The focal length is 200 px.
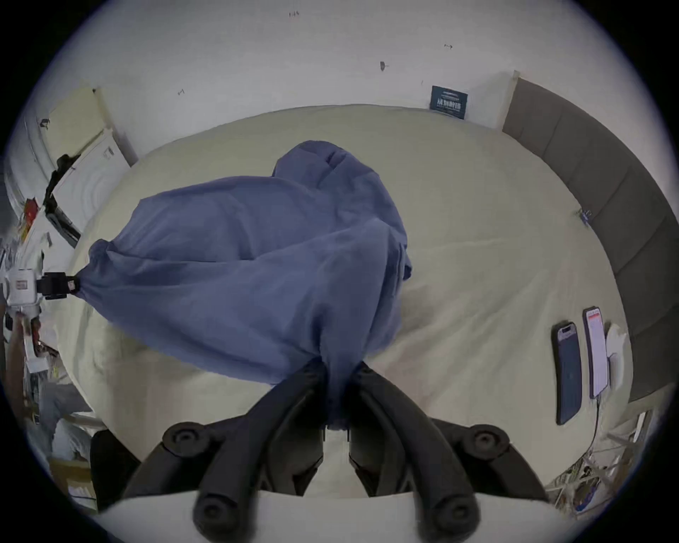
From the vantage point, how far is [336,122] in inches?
19.38

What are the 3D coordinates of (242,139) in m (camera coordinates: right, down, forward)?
(-0.302, -0.411, 0.487)

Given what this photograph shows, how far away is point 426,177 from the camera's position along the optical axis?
0.316 m

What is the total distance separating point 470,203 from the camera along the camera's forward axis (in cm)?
27.8

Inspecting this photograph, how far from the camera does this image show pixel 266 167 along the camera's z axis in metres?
0.361

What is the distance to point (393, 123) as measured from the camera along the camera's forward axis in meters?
0.480

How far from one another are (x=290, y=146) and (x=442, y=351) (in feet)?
1.631

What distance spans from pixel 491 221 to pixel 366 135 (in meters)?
0.352

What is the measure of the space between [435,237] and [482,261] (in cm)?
7.3

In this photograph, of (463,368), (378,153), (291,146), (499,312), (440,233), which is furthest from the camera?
(291,146)

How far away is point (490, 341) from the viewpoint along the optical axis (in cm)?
17.5

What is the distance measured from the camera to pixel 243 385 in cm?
16.9

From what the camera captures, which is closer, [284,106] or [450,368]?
[450,368]

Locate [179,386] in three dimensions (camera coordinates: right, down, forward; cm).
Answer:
(-18.9, 13.6, 16.2)

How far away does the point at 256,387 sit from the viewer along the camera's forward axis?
16.7 cm

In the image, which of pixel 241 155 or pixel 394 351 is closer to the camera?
pixel 394 351

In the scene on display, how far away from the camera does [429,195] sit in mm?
289

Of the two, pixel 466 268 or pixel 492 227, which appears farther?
pixel 492 227

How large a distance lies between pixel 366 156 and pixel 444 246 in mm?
247

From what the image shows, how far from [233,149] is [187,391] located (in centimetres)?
57.2

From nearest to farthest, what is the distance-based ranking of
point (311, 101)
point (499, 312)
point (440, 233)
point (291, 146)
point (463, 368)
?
point (463, 368)
point (499, 312)
point (440, 233)
point (291, 146)
point (311, 101)

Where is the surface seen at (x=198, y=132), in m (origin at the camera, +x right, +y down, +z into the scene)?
(-0.752, -0.746, 0.726)

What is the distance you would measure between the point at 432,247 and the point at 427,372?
0.150 m
